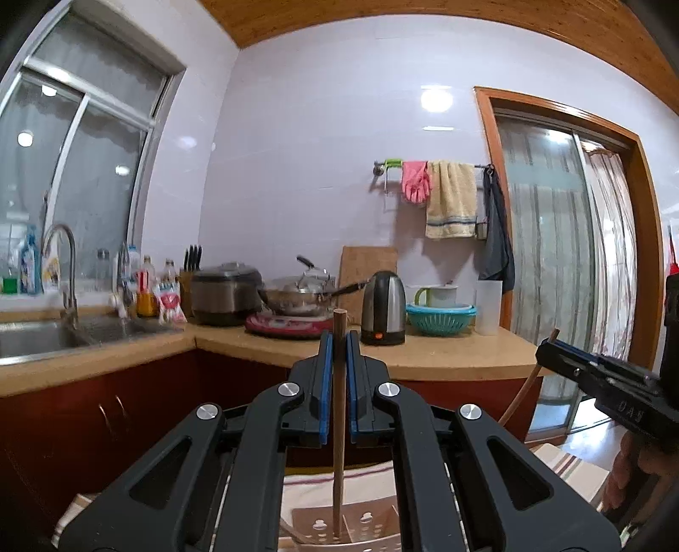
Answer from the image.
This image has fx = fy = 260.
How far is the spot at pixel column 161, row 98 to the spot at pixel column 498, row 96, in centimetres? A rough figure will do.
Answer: Straight line: 202 cm.
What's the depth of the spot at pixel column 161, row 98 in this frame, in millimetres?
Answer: About 1073 mm.
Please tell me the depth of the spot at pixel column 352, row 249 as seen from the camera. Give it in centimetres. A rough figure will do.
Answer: Estimated at 120 cm.
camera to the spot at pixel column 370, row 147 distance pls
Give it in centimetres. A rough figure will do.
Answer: Around 121 cm.
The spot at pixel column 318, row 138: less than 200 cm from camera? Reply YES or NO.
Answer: YES.
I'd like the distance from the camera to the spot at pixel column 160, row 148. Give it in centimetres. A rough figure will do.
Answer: Approximately 108 cm.
